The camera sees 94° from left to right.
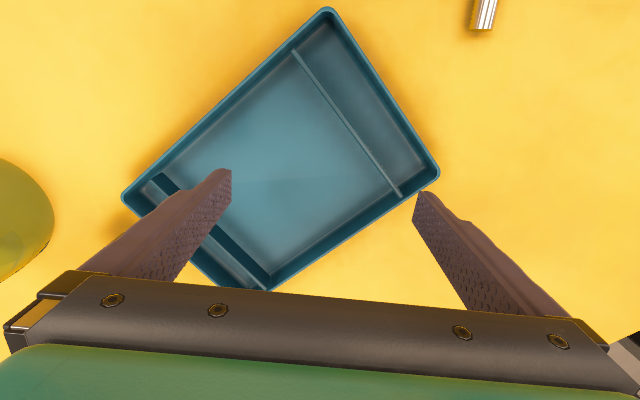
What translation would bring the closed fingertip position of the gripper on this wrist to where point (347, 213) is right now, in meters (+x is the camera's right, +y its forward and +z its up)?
(0.022, 0.066, -0.015)

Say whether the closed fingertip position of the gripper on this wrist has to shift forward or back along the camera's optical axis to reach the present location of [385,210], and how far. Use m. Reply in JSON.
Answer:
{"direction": "forward", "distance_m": 0.040}

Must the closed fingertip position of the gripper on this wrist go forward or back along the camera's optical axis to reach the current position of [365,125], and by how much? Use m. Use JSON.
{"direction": "forward", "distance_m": 0.036}

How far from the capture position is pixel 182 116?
0.24m

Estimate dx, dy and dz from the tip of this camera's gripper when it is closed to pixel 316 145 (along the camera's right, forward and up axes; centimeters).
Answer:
(-0.6, 4.2, 4.3)

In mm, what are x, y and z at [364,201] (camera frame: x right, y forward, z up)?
(40, 270, -1)

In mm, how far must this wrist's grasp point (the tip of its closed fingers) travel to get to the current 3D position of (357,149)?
66

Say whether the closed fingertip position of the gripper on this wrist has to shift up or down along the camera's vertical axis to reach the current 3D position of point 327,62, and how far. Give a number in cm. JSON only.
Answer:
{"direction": "up", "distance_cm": 10.2}

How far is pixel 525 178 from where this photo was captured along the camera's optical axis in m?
0.27

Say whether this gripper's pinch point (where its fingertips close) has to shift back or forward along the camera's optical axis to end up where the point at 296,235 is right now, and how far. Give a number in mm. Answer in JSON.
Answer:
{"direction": "forward", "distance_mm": 75}

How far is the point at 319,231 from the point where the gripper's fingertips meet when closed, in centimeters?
8.0

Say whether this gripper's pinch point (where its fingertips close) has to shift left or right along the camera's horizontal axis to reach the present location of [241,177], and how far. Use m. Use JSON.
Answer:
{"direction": "left", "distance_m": 0.072}

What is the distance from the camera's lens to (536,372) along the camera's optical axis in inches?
2.50

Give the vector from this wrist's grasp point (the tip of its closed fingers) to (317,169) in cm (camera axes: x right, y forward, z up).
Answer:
(-0.5, 5.0, 2.4)

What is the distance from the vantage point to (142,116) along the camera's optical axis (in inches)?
9.62

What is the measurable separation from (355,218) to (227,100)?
0.15m

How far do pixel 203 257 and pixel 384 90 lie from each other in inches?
8.50

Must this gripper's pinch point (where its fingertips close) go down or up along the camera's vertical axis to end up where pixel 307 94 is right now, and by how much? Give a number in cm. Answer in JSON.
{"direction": "up", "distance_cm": 8.1}

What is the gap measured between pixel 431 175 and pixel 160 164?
22.1 cm

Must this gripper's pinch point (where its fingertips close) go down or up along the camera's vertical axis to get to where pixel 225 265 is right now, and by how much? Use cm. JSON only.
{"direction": "down", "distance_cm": 6.8}
